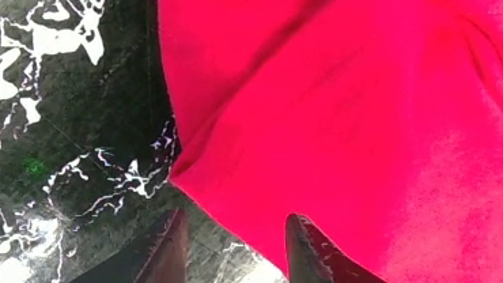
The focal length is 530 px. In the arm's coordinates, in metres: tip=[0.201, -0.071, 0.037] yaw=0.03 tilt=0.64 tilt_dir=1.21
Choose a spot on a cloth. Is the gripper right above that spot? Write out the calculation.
Cloth: at (390, 129)
Spot straight below the gripper: (223, 210)
Offset right in the picture: about 0.047 m
Offset up in the picture: about 0.027 m
Picture right, in the arm's axes = (cos(yaw), sin(yaw)) = (cos(0.03), sin(0.03)) = (1.000, 0.030)
Picture up, in the arm's axes = (-sin(yaw), cos(yaw)) = (-0.030, 1.000)
Move = offset right * picture right + offset up * picture up = 0.047 * (1.000, 0.030) + 0.027 * (-0.030, 1.000) = (0.046, 0.028) m
New position = tip + move = (0.201, -0.071) + (0.046, 0.028) = (0.247, -0.043) m
Length of the move = sqrt(0.046^2 + 0.028^2) = 0.054 m
Lined up (within 0.02 m)? 0.054 >= 0.02, so no
